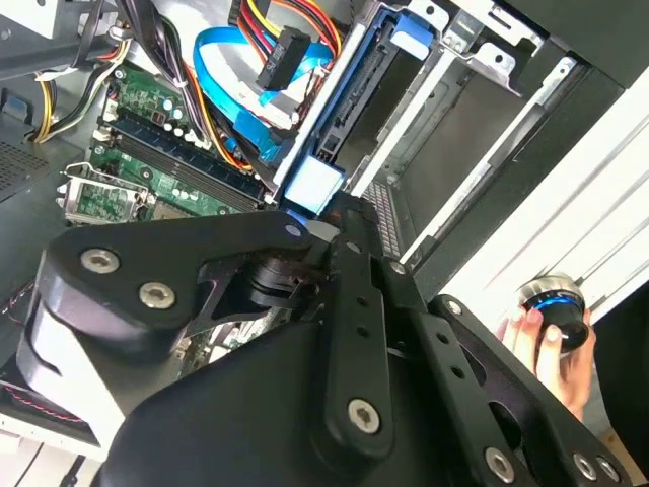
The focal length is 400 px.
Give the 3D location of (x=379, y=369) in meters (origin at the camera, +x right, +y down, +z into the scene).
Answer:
(0.010, 0.023, 0.073)

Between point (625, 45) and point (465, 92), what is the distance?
0.527 ft

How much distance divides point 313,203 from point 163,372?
14.8 centimetres

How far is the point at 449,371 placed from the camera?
0.270 ft

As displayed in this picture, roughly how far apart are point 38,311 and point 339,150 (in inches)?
6.11

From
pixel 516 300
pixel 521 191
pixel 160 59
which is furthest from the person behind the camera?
pixel 516 300

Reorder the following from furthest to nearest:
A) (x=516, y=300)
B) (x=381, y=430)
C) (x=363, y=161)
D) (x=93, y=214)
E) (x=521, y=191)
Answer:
(x=516, y=300)
(x=93, y=214)
(x=363, y=161)
(x=521, y=191)
(x=381, y=430)

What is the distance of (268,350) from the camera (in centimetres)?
7.5

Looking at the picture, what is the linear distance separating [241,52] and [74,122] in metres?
0.15

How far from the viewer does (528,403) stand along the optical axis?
9.4 centimetres

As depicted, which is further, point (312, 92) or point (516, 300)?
point (516, 300)

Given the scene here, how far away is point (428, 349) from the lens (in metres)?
0.09

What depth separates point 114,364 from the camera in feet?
0.21

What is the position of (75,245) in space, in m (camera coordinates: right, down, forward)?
(-0.043, 0.001, 0.070)

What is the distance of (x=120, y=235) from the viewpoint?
0.254 feet

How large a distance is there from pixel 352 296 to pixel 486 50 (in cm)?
13.7

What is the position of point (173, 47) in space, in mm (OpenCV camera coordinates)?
(-94, -123, 253)

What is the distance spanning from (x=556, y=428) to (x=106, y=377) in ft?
0.29

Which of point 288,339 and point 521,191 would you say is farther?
point 521,191

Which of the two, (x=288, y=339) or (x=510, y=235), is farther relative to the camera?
(x=510, y=235)

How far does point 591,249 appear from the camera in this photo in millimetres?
400

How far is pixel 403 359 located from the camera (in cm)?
9.2

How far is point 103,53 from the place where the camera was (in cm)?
28.3
